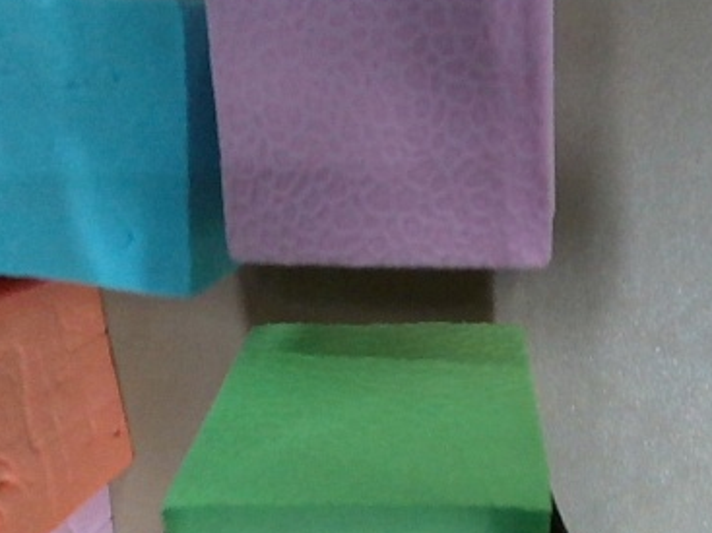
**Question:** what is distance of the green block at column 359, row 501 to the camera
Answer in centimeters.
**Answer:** 11.5 cm

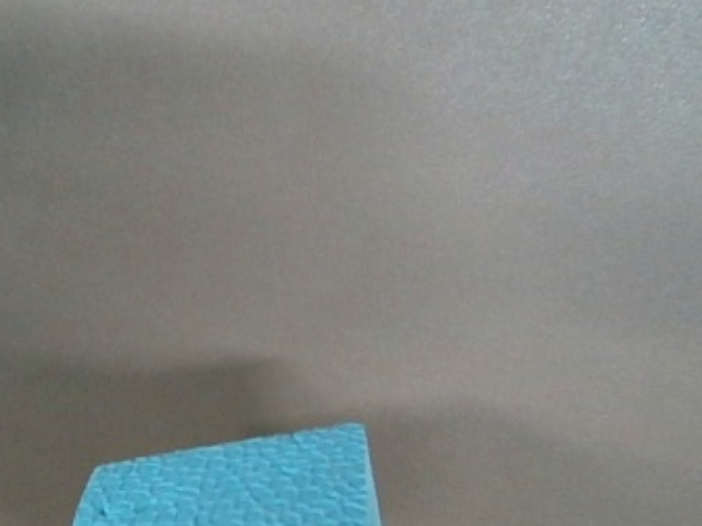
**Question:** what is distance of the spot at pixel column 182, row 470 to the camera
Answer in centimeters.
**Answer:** 15.8 cm

